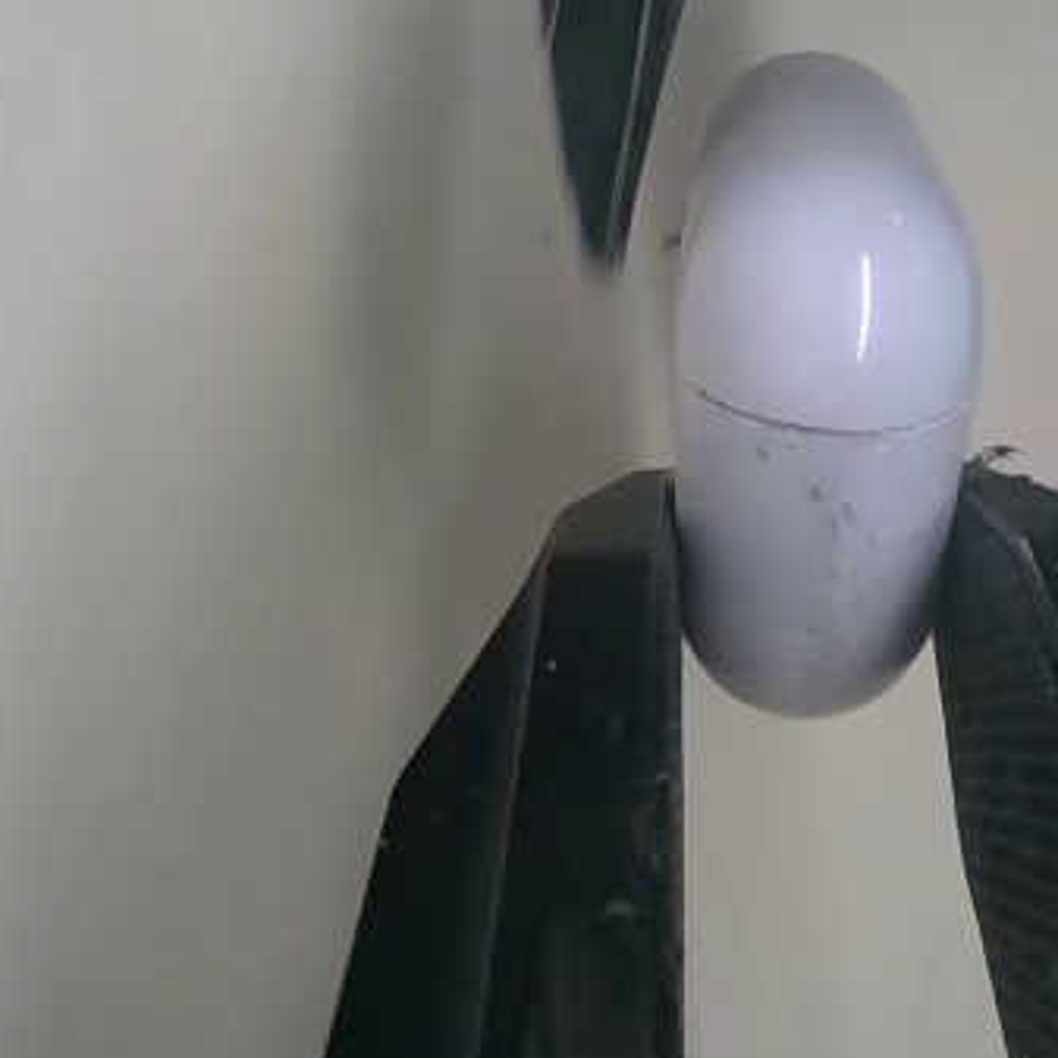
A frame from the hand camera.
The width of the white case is 2 cm.
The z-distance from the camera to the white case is 7 cm.
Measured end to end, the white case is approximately 5 cm.
